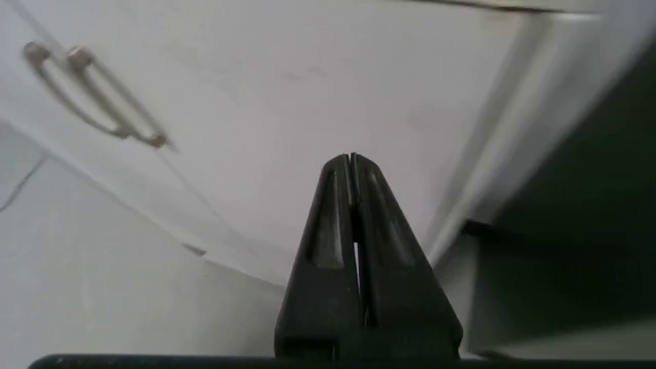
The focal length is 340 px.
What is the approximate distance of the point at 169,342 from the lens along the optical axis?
85.2 centimetres

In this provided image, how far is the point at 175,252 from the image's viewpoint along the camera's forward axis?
37.24 inches
